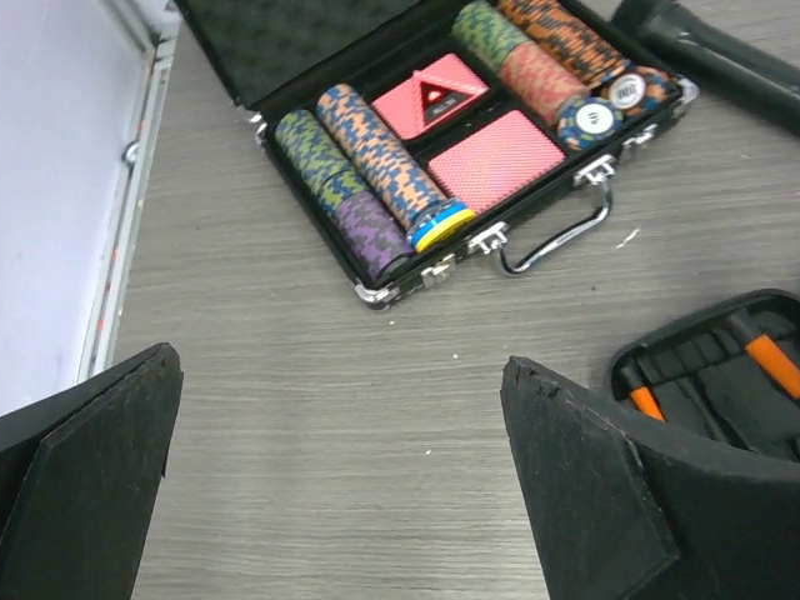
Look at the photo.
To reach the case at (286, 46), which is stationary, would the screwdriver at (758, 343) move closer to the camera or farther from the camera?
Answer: Farther.
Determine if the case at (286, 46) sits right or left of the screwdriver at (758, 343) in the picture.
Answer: Left.
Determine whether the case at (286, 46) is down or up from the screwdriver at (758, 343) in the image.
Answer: Up.
